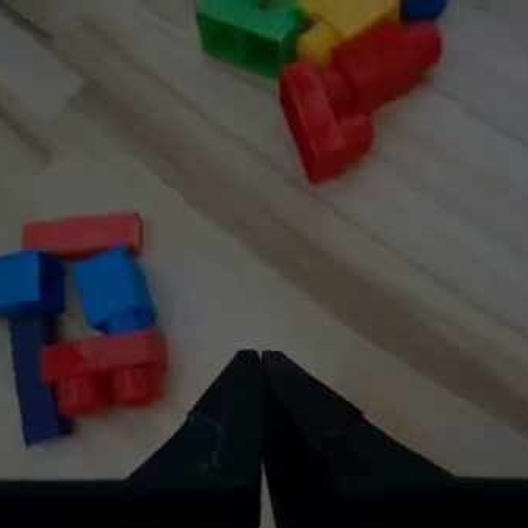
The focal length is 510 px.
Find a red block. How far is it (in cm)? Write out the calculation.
Location: (74, 237)
Endpoints: (22, 242), (142, 232)
Apparent size = sqrt((142 - 22)**2 + (242 - 232)**2) = 120 px
Physical size ~ 7.8 cm
Distance from the camera = focal length * physical size / apparent size = 510 * 7.8 / 120 = 33.1 cm
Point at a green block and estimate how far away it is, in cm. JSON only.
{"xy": [248, 32], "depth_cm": 31.0}
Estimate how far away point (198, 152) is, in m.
0.329
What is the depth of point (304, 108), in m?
0.284
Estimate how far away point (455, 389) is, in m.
0.260
